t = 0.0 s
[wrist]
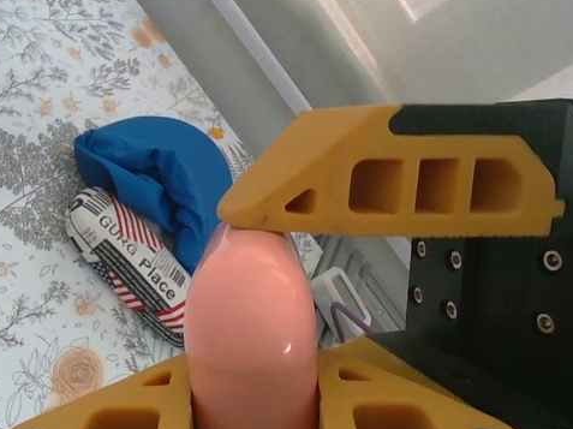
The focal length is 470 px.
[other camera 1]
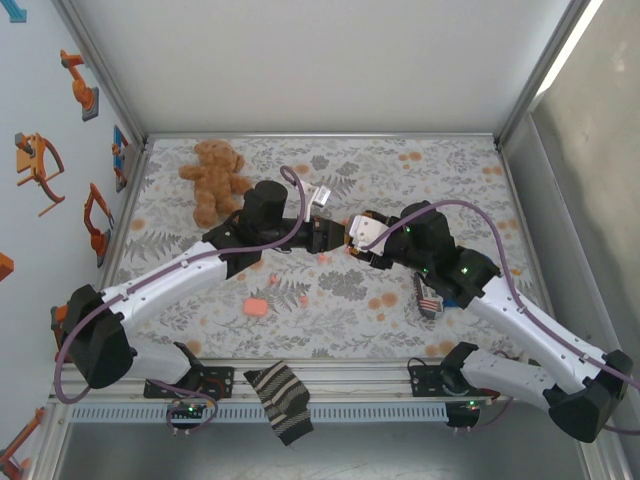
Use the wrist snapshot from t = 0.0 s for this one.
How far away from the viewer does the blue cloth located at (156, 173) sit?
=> Approximately 41.9 centimeters
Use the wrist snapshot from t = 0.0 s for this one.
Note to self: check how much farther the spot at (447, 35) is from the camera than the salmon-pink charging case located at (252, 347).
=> Approximately 55.3 centimeters
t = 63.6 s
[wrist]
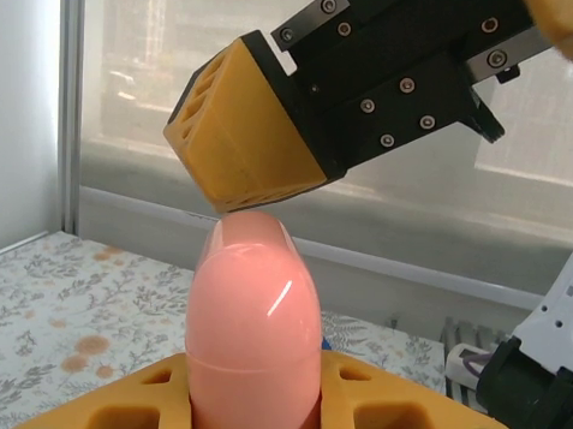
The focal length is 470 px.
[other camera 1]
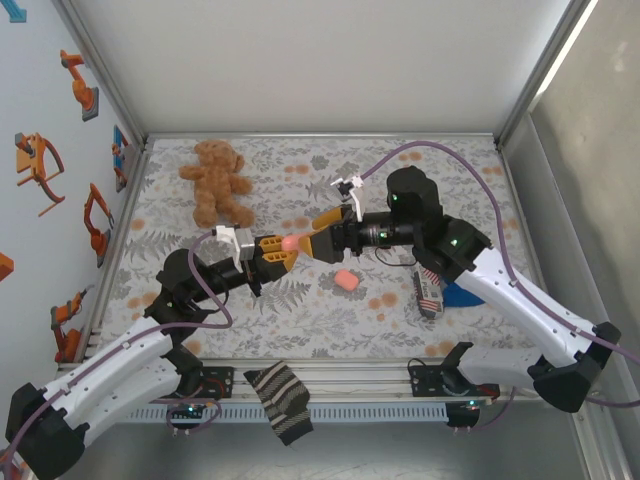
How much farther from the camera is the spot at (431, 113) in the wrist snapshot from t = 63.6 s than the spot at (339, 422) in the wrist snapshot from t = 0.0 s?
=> 9.5 centimeters
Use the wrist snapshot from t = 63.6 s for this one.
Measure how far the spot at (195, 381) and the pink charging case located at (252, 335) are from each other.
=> Approximately 1.3 centimeters
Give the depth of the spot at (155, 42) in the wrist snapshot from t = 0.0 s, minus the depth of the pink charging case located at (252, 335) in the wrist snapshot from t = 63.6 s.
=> 51.5 centimeters
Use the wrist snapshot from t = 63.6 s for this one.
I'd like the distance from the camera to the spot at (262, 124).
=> Approximately 15.1 centimeters
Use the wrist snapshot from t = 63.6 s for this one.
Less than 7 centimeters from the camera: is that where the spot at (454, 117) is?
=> No
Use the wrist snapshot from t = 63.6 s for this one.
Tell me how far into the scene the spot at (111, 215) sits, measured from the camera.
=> Approximately 96.1 centimeters
